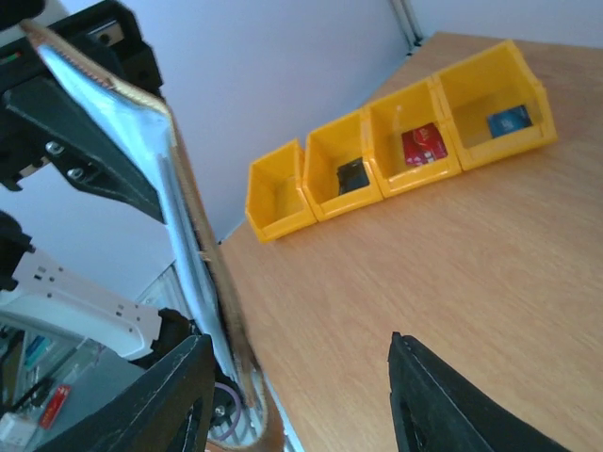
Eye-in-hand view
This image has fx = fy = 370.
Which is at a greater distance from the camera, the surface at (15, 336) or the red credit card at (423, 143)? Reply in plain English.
For the surface at (15, 336) versus the red credit card at (423, 143), the deeper object is the surface at (15, 336).

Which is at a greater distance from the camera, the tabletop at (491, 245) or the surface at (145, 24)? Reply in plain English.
For the tabletop at (491, 245) versus the surface at (145, 24), the deeper object is the surface at (145, 24).

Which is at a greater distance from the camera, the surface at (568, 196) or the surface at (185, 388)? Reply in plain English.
For the surface at (568, 196) versus the surface at (185, 388), the deeper object is the surface at (568, 196).

